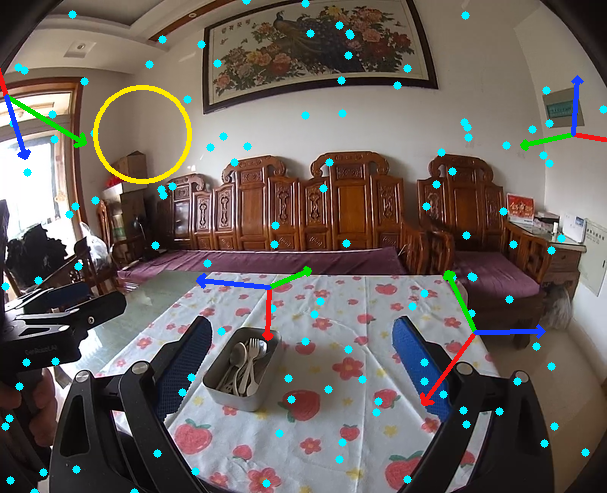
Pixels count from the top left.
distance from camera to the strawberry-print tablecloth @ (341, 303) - 2.4 ft
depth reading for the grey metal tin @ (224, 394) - 1.2 ft
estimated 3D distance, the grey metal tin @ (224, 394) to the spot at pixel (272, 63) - 6.4 ft
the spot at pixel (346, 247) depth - 5.0 ft
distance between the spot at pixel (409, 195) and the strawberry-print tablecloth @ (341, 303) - 3.5 ft
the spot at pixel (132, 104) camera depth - 5.4 ft
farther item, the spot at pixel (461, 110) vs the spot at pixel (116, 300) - the spot at pixel (461, 110)
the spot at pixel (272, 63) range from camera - 4.3 ft
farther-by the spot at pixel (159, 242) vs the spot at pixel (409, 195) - 1.6 ft
